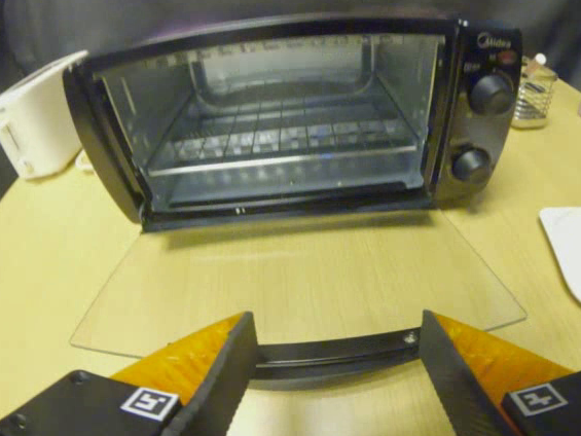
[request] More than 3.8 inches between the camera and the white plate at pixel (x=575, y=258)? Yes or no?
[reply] yes
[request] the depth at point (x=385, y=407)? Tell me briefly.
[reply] That's 7.0 inches.
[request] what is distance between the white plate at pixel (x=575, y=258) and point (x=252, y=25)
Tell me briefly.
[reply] Around 12.8 inches, point to point.
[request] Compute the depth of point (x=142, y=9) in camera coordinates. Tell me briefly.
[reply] 21.1 inches.
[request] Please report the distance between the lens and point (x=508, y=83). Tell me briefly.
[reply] 7.0 inches or so.
